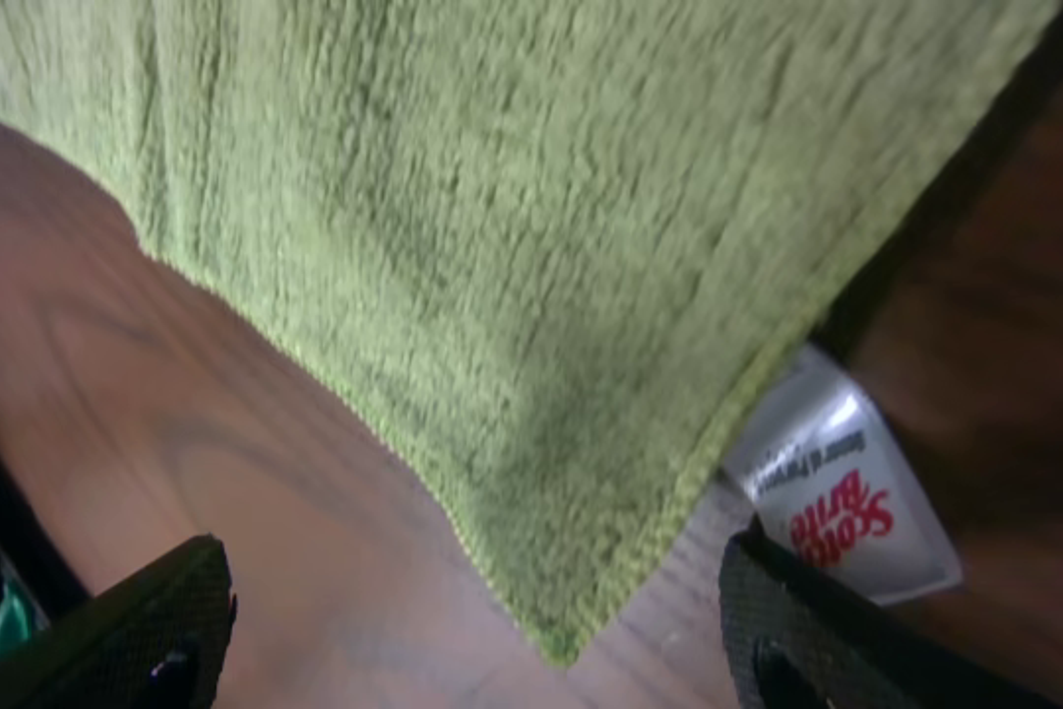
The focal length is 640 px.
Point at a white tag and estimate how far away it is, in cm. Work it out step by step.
Pixel: (815, 463)
Edges: (769, 392), (905, 597)
Span in the image = √((905 − 769)² + (597 − 392)²) = 246 px
True span ≈ 3.1 cm
Distance from the camera = focal length × true span ÷ span in the image = 640 × 3.1 ÷ 246 = 8.1 cm
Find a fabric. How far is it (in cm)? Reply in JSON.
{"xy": [536, 207], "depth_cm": 10.1}
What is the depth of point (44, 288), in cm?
24.7
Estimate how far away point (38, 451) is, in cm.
31.3
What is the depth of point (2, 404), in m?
0.330
